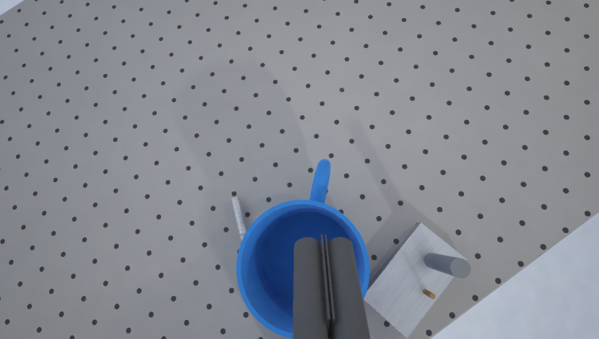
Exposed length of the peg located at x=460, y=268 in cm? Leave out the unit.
5.4
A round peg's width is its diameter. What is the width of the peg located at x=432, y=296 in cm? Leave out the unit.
0.4
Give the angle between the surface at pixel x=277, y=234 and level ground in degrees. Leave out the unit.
0
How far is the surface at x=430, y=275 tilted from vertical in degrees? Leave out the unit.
90
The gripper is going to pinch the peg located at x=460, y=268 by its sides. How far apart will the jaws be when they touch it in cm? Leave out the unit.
1.2
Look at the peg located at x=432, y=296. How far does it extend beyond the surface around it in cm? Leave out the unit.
1.8
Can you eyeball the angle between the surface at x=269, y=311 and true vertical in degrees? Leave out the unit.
0
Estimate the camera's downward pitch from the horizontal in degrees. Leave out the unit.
77
